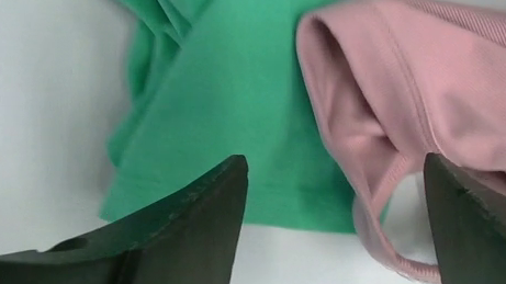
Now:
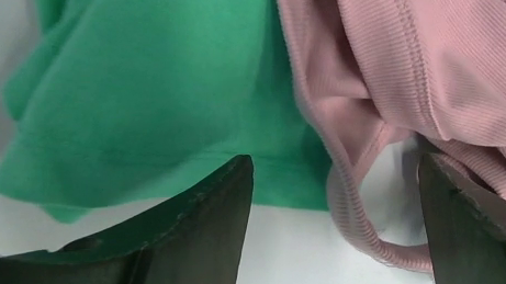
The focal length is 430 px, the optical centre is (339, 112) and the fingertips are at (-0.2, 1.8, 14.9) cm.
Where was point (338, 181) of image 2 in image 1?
[359, 203]
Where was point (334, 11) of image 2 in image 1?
[347, 68]
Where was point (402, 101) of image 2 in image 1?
[410, 135]
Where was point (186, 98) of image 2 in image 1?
[236, 143]
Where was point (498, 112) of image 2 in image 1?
[496, 140]
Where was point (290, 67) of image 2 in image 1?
[313, 114]
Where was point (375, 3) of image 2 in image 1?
[378, 58]
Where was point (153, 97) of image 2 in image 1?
[211, 144]
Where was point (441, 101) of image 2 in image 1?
[443, 133]
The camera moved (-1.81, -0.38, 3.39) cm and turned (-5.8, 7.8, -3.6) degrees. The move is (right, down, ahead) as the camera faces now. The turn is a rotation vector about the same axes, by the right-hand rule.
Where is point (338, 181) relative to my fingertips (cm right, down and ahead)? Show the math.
Match in image 1: (359, 203)
Lens distortion: small
With the camera's turn undone = (359, 203) rotated by (5.8, -7.8, 3.6) degrees = (296, 158)
Shift in x = 296 - 338 = -42 px
Pixels from centre = 296 - 339 = -43 px
Depth = (focal length × move right - pixels from centre × move ahead) / shift = (430 × (-1.81) - (-43) × 3.39) / (-42) = (-778.3 - (-145.77)) / (-42) = -632.53 / (-42) = 15.1 cm
Right of the camera = (x - centre x) × depth / focal length = (338 - 339) × 15.1 / 430 = 0.0 cm
Down from the camera = (y - centre y) × depth / focal length = (181 - 112) × 15.1 / 430 = 2.4 cm
From the fingertips = (right, down, depth) - fingertips = (0.0, 2.4, 15.1) - (-0.2, 1.8, 14.9) = (0.2, 0.6, 0.2) cm
If I closed now, would that point be between the fingertips? yes
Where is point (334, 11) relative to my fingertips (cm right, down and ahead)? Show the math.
Match in image 1: (347, 68)
Lens distortion: small
With the camera's turn undone = (347, 68) rotated by (5.8, -7.8, 3.6) degrees = (292, 22)
Shift in x = 292 - 334 = -42 px
Pixels from centre = 292 - 339 = -47 px
Depth = (focal length × move right - pixels from centre × move ahead) / shift = (430 × (-1.81) - (-47) × 3.39) / (-42) = (-778.3 - (-159.33)) / (-42) = -618.97 / (-42) = 14.7 cm
Right of the camera = (x - centre x) × depth / focal length = (334 - 339) × 14.7 / 430 = -0.2 cm
Down from the camera = (y - centre y) × depth / focal length = (11 - 112) × 14.7 / 430 = -3.5 cm
From the fingertips = (right, down, depth) - fingertips = (-0.2, -3.5, 14.7) - (-0.2, 1.8, 14.9) = (0.0, -5.3, -0.2) cm
If I closed now, would that point be between the fingertips? no
